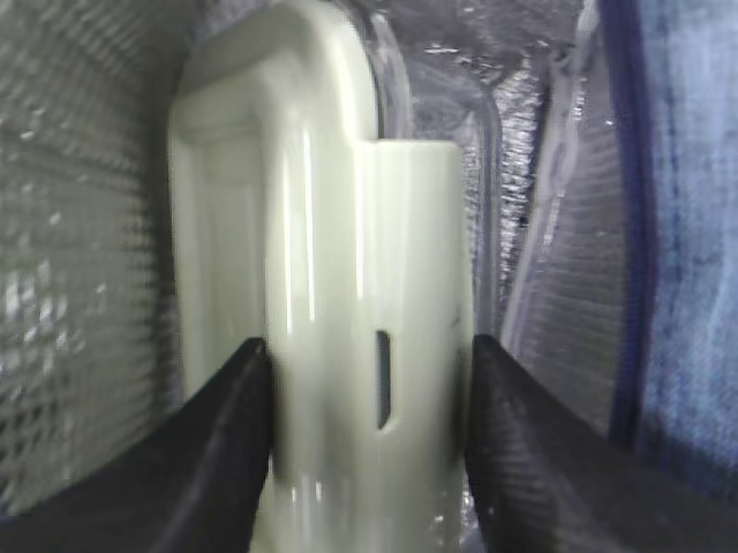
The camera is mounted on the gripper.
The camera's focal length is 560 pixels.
- Range to pixel (389, 399)?
- about 9.3 centimetres
- Estimate the camera's range to pixel (321, 452).
- about 9.7 centimetres
- How far away does pixel (517, 388) sit from the point where this was shot?
- about 9.3 centimetres
- Find the distance between pixel (569, 530) and the camera.
- about 6.2 centimetres
- Pixel (424, 191) is how far from the camera?
- about 9.2 centimetres
- In this picture, how far from the camera is pixel (117, 462)?
- about 7.4 centimetres
